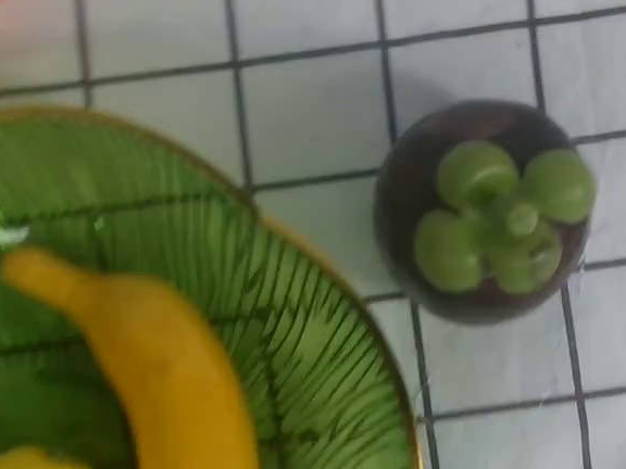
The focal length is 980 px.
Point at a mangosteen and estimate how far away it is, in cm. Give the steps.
Location: (488, 187)
Opposite edges: (390, 269), (575, 151)
Apparent span = √((575 - 390)² + (269 - 151)²) = 219 px
Physical span ≈ 5.8 cm
Depth = focal length · physical span / apparent span = 980 · 5.8 / 219 = 26.0 cm
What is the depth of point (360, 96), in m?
0.31
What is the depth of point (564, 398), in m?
0.31
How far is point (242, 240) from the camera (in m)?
0.29
